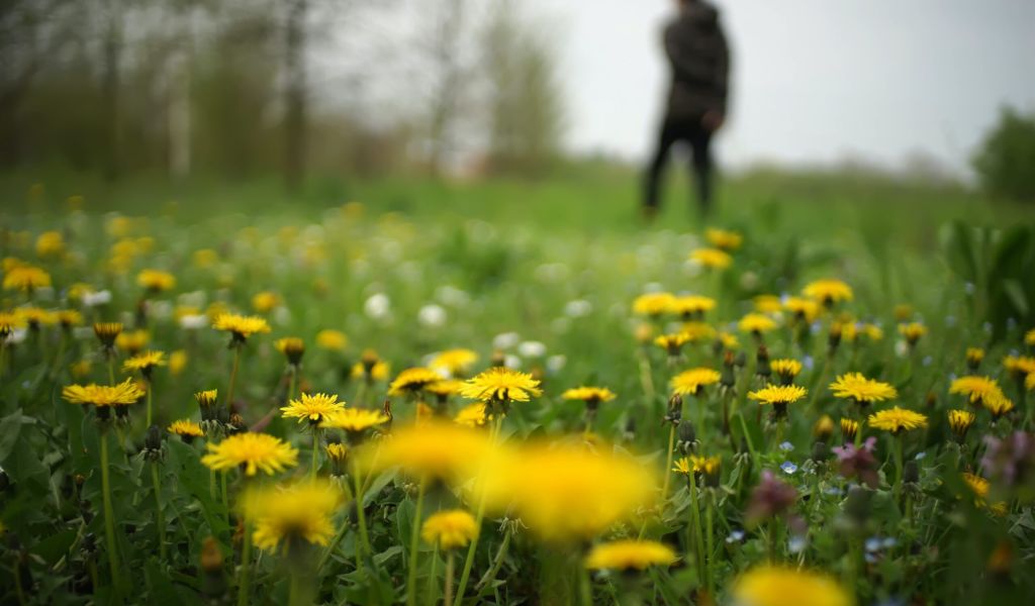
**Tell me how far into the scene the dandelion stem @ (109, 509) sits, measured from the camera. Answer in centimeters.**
34.6 centimeters.

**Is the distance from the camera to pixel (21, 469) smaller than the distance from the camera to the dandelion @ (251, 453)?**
No

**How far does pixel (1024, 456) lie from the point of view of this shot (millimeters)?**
The camera is 272 millimeters from pixel (1024, 456).

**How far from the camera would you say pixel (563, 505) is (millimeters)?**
Depth: 245 millimeters.

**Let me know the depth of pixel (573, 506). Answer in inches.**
9.6 inches.

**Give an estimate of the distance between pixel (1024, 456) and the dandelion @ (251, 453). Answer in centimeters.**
Roughly 28.2 centimeters.

